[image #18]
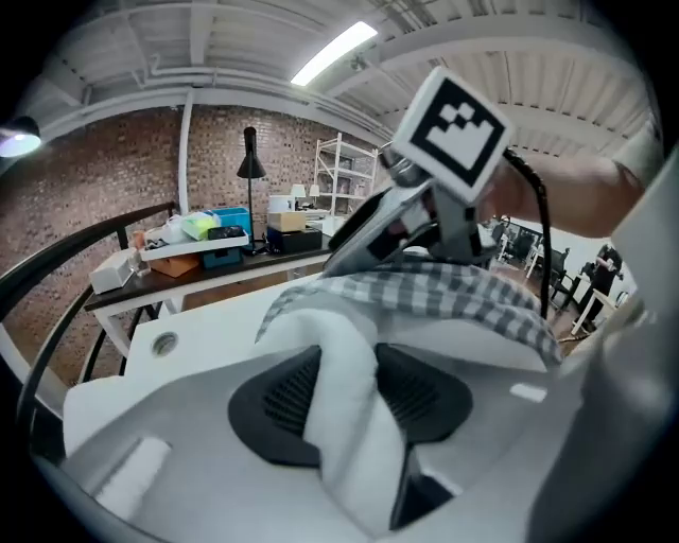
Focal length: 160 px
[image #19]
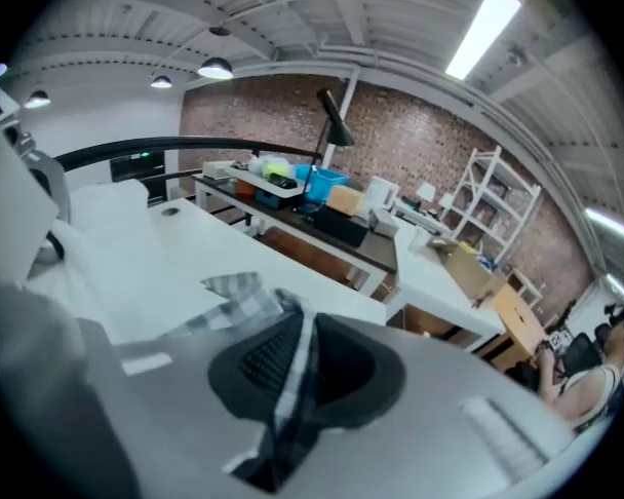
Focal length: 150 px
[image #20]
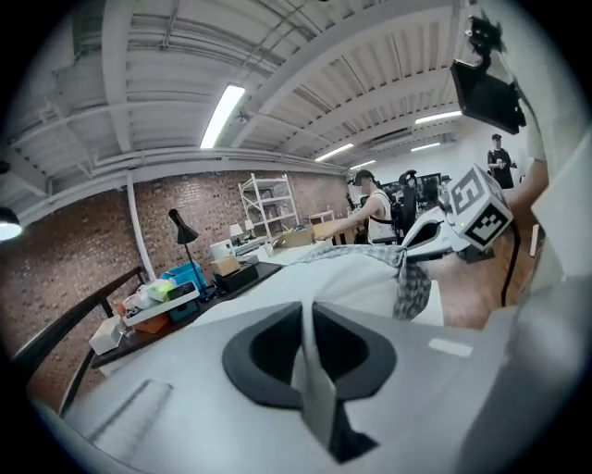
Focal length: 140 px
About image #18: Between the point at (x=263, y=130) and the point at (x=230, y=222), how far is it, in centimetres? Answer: 235.6
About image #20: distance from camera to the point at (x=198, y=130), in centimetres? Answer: 181.0
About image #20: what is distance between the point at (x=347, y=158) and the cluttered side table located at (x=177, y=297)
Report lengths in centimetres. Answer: 648.6
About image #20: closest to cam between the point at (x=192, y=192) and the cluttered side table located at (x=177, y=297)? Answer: cluttered side table located at (x=177, y=297)
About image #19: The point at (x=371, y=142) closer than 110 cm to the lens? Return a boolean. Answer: false
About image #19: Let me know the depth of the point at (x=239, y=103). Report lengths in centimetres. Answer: 250.3
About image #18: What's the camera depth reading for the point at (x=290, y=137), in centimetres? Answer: 217.9
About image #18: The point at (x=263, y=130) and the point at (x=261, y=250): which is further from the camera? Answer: point at (x=263, y=130)
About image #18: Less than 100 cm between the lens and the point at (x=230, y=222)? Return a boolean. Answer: true
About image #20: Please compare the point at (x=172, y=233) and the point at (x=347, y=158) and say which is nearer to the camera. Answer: point at (x=172, y=233)
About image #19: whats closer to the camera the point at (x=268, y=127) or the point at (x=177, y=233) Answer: point at (x=177, y=233)
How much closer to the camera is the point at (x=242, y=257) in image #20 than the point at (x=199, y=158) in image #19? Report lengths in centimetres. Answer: 263.9
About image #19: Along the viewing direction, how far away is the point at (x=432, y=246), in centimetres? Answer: 77.2
